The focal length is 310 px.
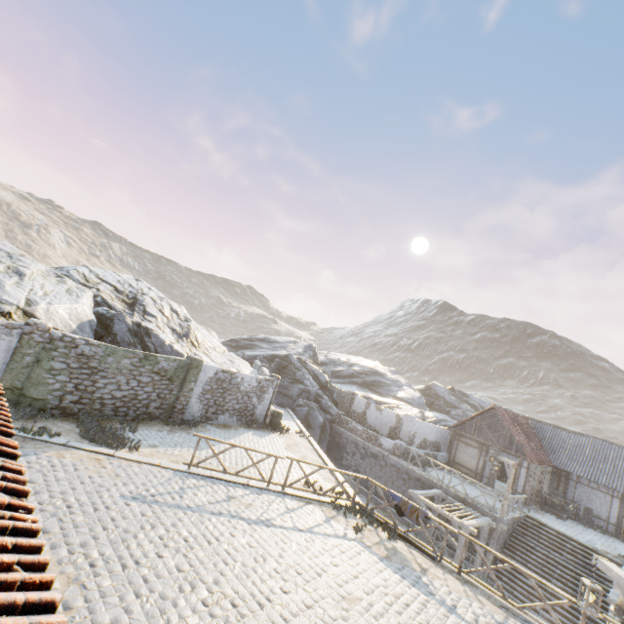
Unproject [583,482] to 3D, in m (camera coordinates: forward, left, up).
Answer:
(23.28, -20.26, -12.70)

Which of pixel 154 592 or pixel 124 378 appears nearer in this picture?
pixel 154 592

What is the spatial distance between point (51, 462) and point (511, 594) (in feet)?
69.8

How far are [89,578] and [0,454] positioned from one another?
170 inches

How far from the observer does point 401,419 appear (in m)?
24.5

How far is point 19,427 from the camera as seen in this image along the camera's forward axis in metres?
10.0

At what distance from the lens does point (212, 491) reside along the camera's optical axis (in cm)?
1000

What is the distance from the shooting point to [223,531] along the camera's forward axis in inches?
324

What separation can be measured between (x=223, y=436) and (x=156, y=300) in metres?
13.3

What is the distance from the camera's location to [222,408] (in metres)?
17.1

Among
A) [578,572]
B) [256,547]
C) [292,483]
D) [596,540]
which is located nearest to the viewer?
[256,547]

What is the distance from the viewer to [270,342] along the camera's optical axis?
38.4 m

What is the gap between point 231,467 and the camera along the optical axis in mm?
12219

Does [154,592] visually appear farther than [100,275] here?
No

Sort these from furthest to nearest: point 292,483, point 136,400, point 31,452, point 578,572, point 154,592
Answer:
point 578,572, point 136,400, point 292,483, point 31,452, point 154,592

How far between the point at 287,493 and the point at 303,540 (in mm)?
2577

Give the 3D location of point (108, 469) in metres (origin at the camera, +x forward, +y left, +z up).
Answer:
(9.34, 6.09, -4.72)

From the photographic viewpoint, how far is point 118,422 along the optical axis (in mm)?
12938

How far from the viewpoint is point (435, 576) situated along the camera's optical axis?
9398 millimetres

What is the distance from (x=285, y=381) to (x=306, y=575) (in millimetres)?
21776

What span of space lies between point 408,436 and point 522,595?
9966mm

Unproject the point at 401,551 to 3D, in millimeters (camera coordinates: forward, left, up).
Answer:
(10195, -2915, -7822)

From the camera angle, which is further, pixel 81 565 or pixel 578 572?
pixel 578 572
